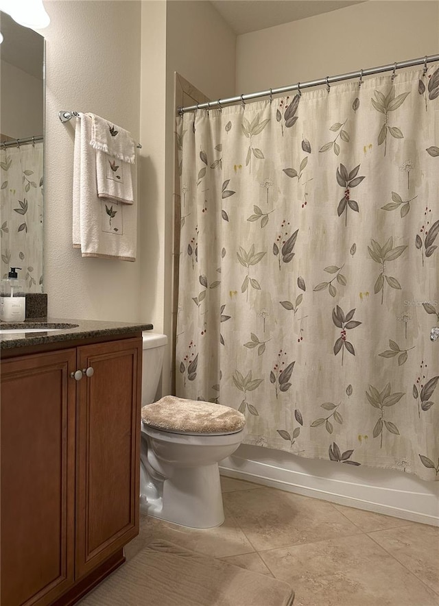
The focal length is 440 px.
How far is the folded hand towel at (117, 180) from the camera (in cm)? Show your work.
Edges: (96, 150), (132, 204)
True span ≈ 28.8 cm
Span in the image = √((132 − 96)² + (204 − 150)²) = 65 px
Distance = focal length × true span ÷ span in the image = 440 × 28.8 ÷ 65 = 195.0 cm
